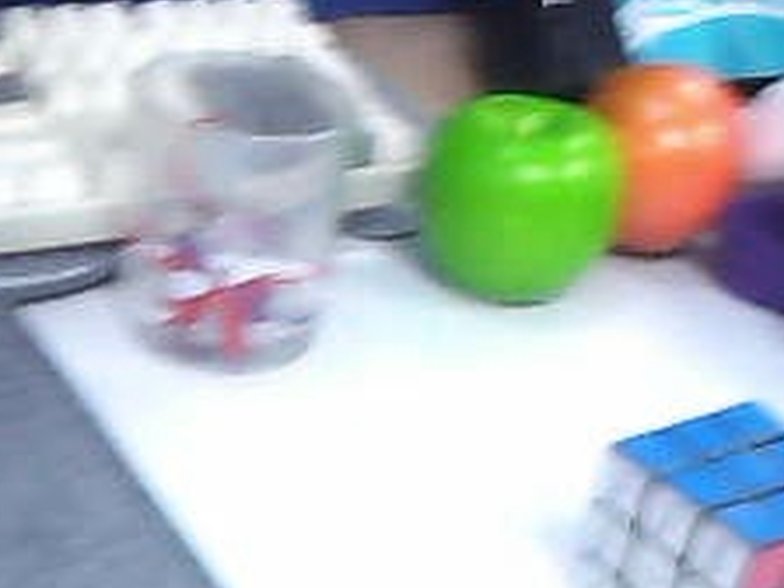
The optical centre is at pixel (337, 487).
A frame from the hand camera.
so where's the green apple relative to the camera? x, y, z please, in cm, axes x right, y down, z forward. -> (7.0, -11.7, 59.9)
